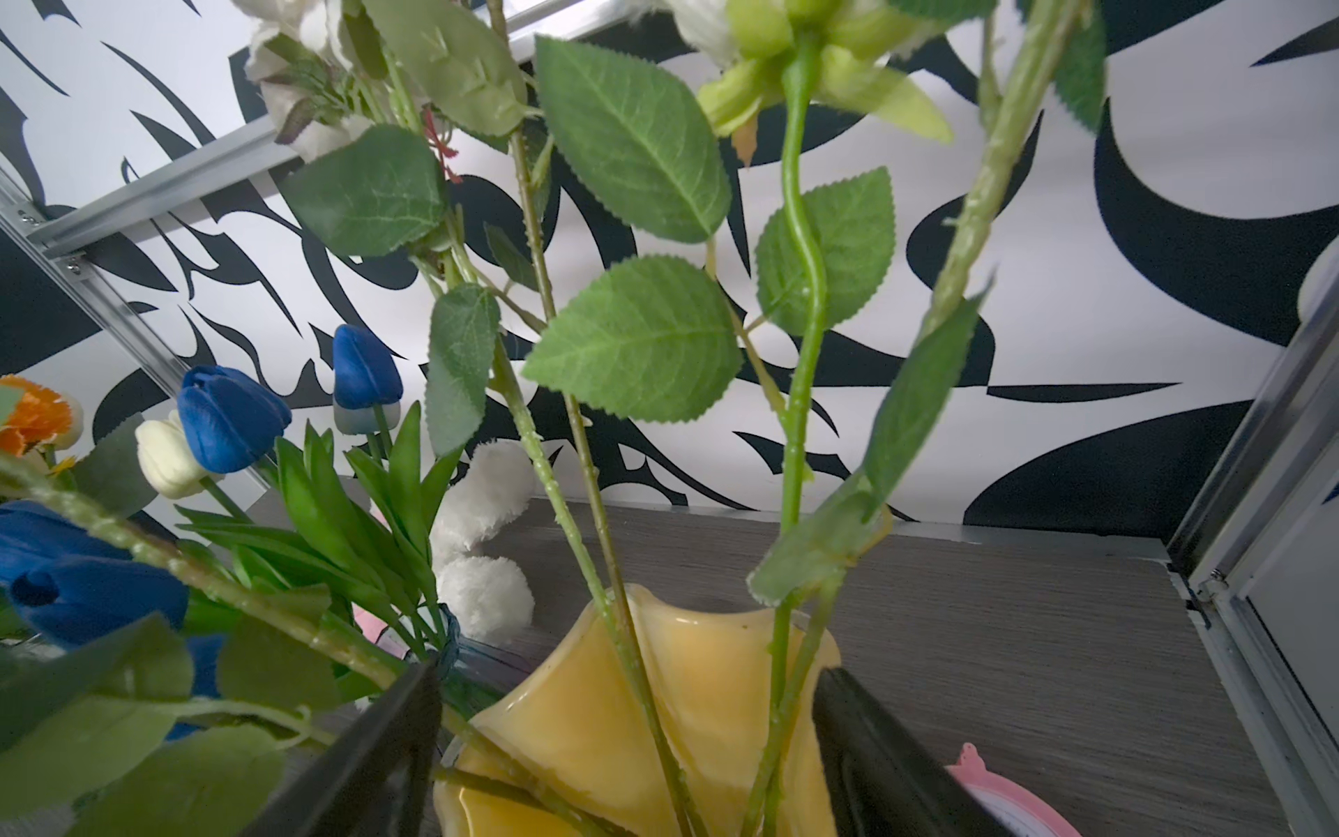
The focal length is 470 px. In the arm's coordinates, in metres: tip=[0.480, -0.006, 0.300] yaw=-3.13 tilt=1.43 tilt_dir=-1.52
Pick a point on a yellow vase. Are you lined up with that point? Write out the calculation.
Yellow vase: pixel (726, 684)
Where the gripper would land if it went straight down: below the picture
Error right in the picture ≈ 0.007 m
Error up in the picture ≈ 0.040 m
Picture right, in the arm's axes = (cos(yaw), sin(yaw)) = (cos(-3.13), sin(-3.13)) = (-1.000, -0.012)
Picture up, in the arm's axes = (-sin(yaw), cos(yaw)) = (0.012, -1.000)
Move = error right × picture right + error up × picture up = 0.007 × (-1.000, -0.012) + 0.040 × (0.012, -1.000) = (-0.007, -0.040) m
New position = tip + move = (0.480, -0.006) + (-0.007, -0.040) = (0.473, -0.046) m
Length of the move = √((-0.007)² + (-0.040)²) = 0.041 m
Lined up (within 0.02 m)? 0.041 ≥ 0.02, so no
